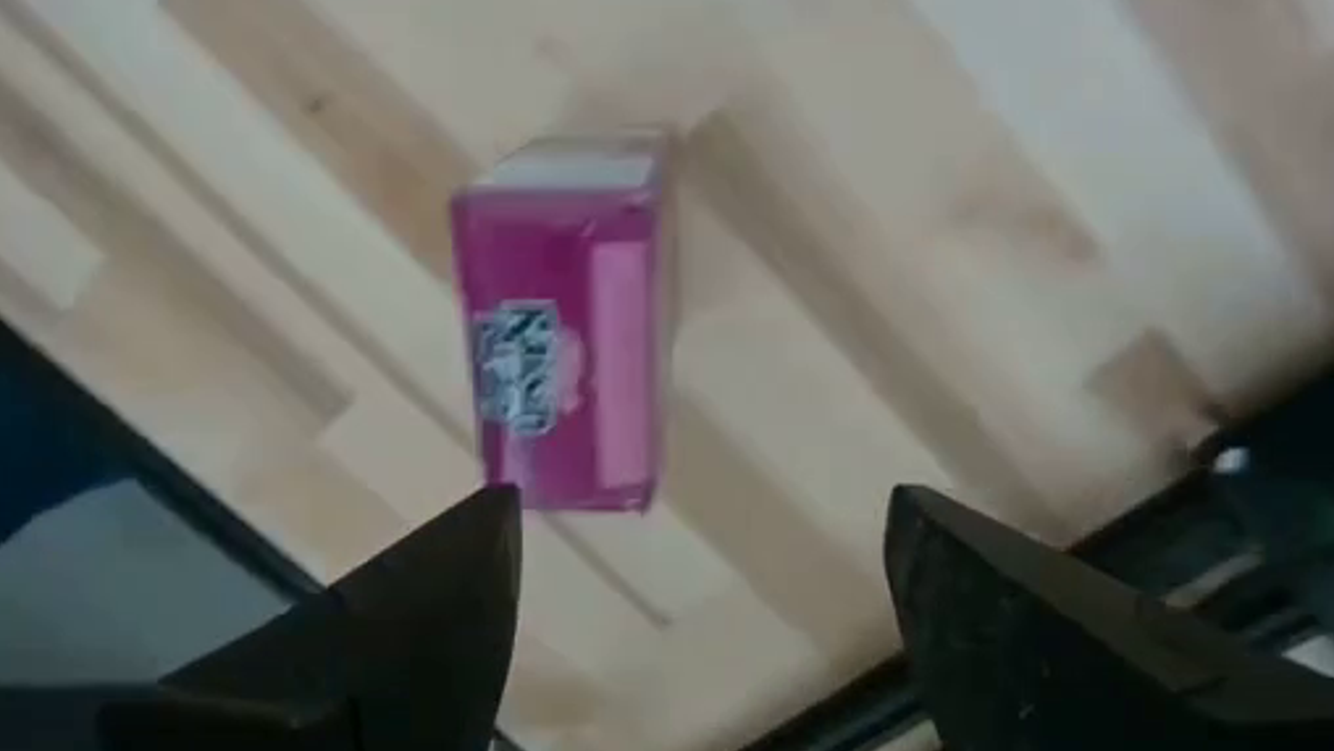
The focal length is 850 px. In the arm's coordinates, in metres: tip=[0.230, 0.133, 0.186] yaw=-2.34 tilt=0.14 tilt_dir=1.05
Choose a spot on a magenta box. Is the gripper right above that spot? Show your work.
Magenta box: at (558, 216)
Spot straight below the gripper: (739, 208)
Offset right in the picture ≈ -0.036 m
Offset up in the picture ≈ 0.023 m
Picture right, in the arm's axes = (cos(yaw), sin(yaw)) = (cos(-2.34), sin(-2.34)) = (-0.696, -0.718)
Picture up, in the arm's axes = (-sin(yaw), cos(yaw)) = (0.718, -0.696)
Move = offset right * picture right + offset up * picture up = -0.036 * (-0.696, -0.718) + 0.023 * (0.718, -0.696) = (0.042, 0.010) m
Goal = tip + move = (0.230, 0.133) + (0.042, 0.010) = (0.272, 0.143) m
Length of the move = sqrt(0.042^2 + 0.010^2) = 0.043 m
Lined up (within 0.02 m)? 0.043 >= 0.02, so no
